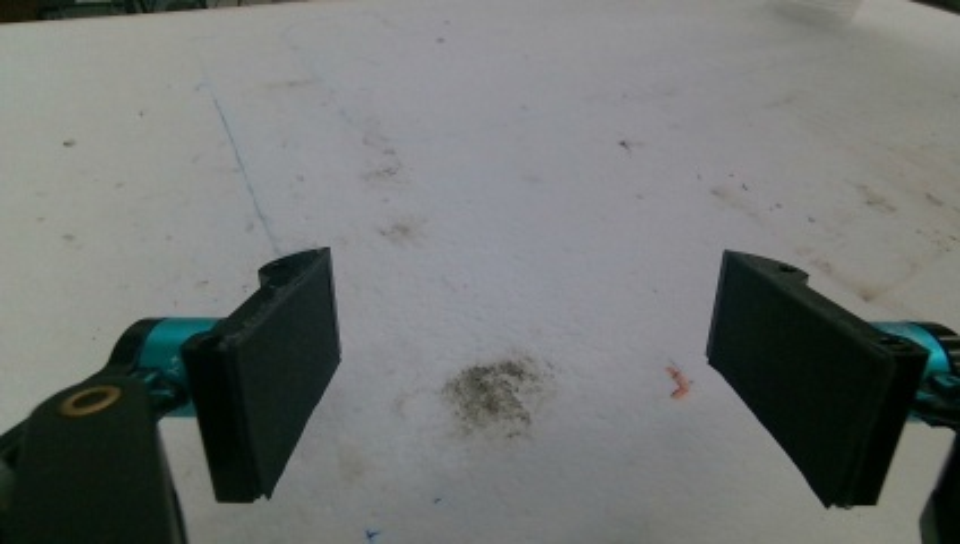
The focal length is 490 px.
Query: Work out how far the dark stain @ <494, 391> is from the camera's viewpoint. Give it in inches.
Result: 5.5 in
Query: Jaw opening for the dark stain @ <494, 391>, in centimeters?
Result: 2.7 cm
